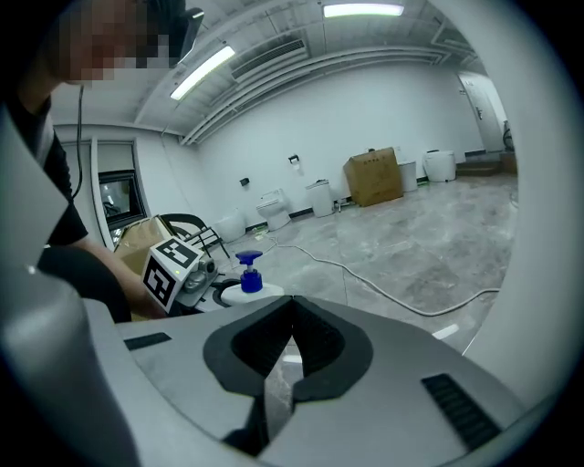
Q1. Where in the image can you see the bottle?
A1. (x=247, y=278)

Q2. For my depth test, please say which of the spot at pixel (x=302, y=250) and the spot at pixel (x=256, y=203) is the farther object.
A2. spot at pixel (x=256, y=203)

